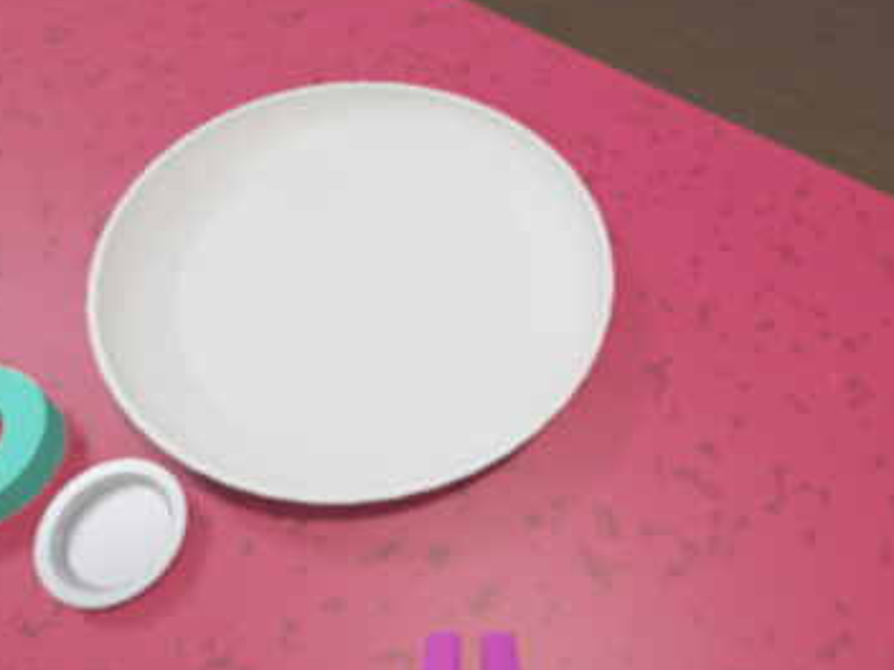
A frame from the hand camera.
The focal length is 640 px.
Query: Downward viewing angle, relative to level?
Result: 59 deg
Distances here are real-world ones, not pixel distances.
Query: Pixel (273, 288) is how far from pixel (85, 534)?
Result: 0.13 m
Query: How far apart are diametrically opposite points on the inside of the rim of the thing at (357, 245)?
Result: 0.23 m
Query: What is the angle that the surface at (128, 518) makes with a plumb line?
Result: 90 deg
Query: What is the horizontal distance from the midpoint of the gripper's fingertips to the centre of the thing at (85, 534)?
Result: 0.14 m
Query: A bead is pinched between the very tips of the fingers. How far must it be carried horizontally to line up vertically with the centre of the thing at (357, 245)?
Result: 0.18 m
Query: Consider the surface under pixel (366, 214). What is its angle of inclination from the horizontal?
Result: 0 deg
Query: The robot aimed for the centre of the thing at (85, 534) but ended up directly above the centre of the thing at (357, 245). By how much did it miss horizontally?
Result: 0.15 m
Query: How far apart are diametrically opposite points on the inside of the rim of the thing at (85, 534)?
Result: 0.04 m
